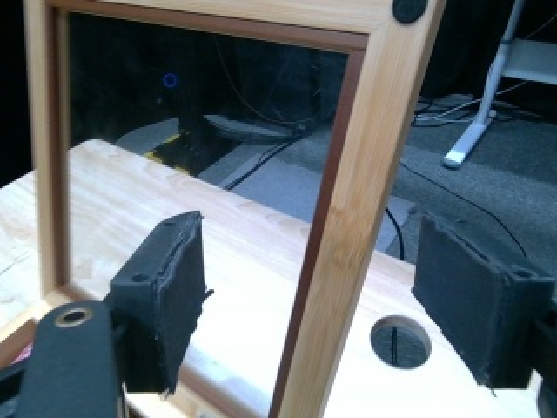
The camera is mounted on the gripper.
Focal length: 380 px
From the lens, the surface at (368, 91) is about 128 mm away.
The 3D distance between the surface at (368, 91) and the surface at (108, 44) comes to 151 mm.
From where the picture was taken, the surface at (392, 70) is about 122 mm away.
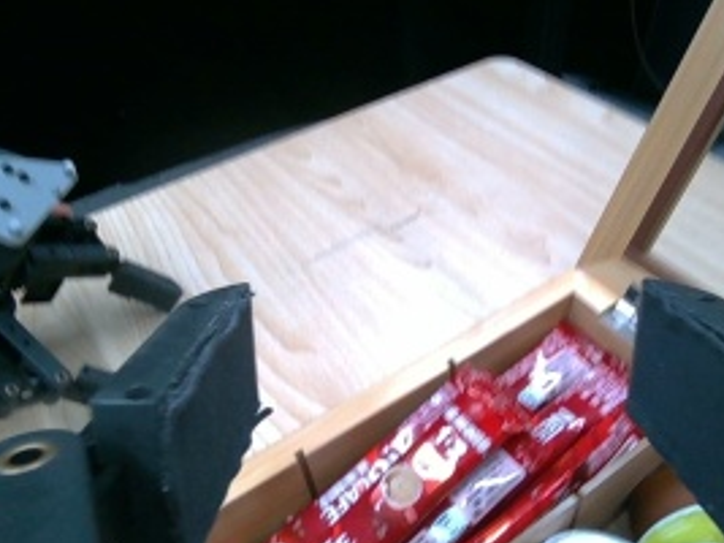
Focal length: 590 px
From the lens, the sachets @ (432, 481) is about 200 mm away.
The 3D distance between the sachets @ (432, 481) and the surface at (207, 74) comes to 1115 mm.
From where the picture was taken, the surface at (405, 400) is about 229 mm away.
